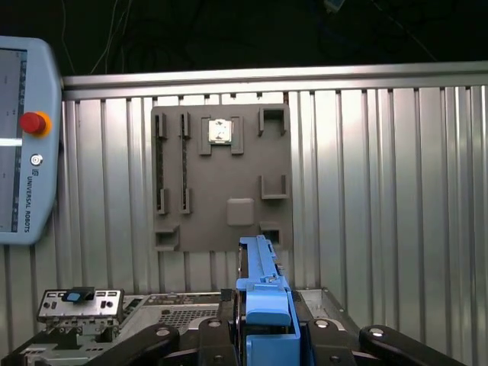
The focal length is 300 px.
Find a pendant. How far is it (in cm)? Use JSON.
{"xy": [23, 145], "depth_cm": 42.2}
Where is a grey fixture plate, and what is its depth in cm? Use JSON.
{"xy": [221, 184], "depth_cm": 45.0}
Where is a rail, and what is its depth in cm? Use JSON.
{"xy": [261, 268], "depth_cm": 17.3}
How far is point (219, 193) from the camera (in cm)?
45.0
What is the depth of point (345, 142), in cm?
45.8
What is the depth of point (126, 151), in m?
0.46
